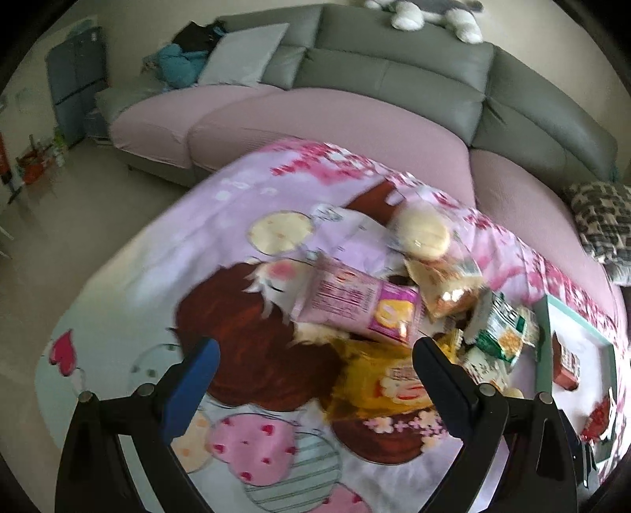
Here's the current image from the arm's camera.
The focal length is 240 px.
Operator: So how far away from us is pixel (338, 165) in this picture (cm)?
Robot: 35.0 cm
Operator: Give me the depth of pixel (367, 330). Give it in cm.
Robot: 17.9 cm
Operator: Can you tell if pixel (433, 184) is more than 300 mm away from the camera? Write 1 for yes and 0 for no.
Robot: 1
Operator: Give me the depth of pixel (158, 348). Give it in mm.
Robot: 161 mm
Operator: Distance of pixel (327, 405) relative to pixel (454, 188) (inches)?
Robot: 17.8 in
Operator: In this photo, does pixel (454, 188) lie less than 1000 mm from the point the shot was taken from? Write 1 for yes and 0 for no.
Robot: 1
